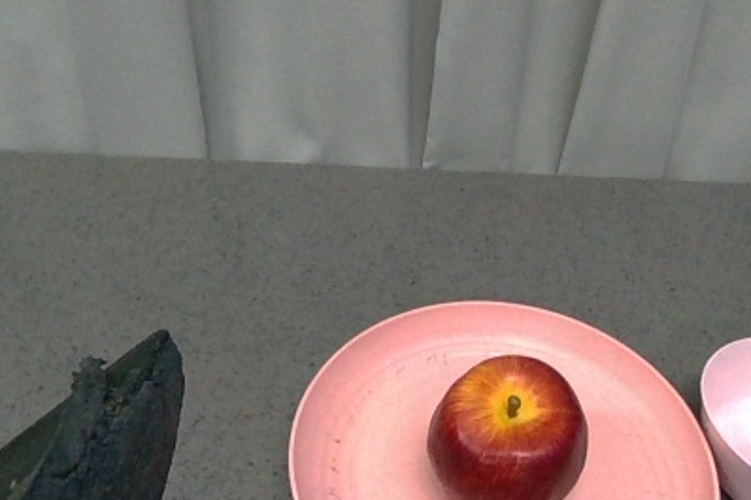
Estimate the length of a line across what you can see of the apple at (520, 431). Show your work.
Physical size ≈ 7.7 cm
Endpoints: (442, 484), (574, 396)
Apparent size = √((574 − 442)² + (484 − 396)²) = 159 px
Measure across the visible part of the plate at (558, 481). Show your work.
Physical size ≈ 22.3 cm
Endpoints: (291, 481), (716, 481)
Apparent size = 716 − 291 = 425 px
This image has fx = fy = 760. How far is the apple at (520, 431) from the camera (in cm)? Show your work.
Distance = focal length × physical size ÷ apparent size = 760 × 7.7 ÷ 159 = 36.8 cm
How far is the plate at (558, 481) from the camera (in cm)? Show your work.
Distance = focal length × physical size ÷ apparent size = 760 × 22.3 ÷ 425 = 39.9 cm
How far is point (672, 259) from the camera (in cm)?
60.9
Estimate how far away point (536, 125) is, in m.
0.681
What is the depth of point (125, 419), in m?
0.081
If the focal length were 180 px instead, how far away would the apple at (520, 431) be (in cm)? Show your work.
Distance = focal length × physical size ÷ apparent size = 180 × 7.7 ÷ 159 = 8.7 cm
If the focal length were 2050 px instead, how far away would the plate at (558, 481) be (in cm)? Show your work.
Distance = focal length × physical size ÷ apparent size = 2050 × 22.3 ÷ 425 = 107.6 cm
